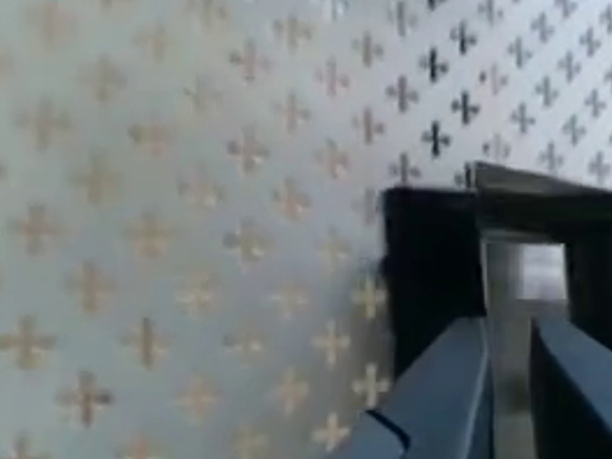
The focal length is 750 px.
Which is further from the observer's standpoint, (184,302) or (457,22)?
(457,22)

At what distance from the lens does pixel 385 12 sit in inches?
5.74

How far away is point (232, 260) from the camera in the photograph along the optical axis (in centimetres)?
12.3

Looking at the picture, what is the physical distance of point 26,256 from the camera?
0.111m

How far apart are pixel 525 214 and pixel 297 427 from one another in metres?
0.053

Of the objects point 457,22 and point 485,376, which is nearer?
point 485,376

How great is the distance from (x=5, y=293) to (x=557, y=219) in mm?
89

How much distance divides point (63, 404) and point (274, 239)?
3.9 centimetres

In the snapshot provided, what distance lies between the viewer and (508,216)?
0.418ft

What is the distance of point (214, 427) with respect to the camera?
4.66 inches

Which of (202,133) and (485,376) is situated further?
(202,133)

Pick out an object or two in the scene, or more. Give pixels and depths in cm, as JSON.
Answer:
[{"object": "square plate", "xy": [527, 263], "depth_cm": 13.4}]

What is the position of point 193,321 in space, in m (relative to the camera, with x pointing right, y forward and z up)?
(-0.016, 0.119, -0.014)

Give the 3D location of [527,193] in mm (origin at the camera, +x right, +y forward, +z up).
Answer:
(38, 125, 6)

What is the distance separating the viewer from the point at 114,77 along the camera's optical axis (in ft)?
0.392

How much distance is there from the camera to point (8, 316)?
0.359ft

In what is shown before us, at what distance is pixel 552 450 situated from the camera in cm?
8.8

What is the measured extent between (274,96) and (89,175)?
0.111ft
